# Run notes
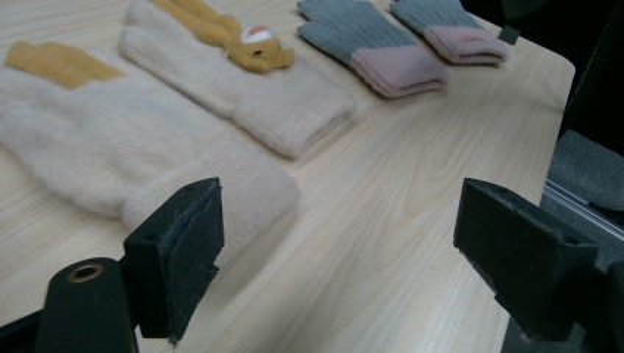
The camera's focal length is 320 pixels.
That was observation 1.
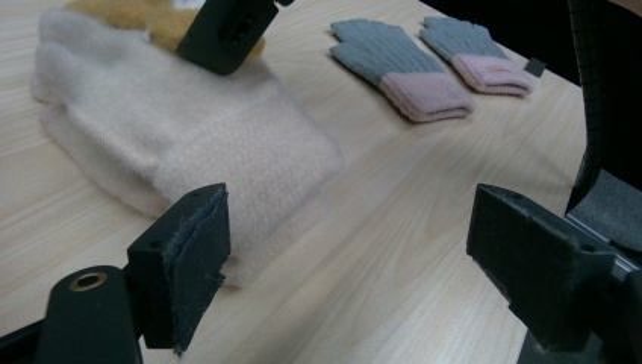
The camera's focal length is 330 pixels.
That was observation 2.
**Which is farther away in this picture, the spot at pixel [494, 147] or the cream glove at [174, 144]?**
spot at pixel [494, 147]

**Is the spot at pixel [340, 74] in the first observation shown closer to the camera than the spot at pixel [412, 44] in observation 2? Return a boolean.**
true

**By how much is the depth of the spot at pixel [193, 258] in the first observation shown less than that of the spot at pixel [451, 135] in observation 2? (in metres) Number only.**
0.198

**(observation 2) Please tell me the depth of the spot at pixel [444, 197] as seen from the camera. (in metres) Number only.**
0.227

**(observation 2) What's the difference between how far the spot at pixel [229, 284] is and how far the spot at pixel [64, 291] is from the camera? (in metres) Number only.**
0.095

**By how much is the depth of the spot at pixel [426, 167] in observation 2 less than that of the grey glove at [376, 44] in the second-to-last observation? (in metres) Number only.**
0.041

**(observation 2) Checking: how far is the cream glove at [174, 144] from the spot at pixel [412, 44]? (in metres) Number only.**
0.297

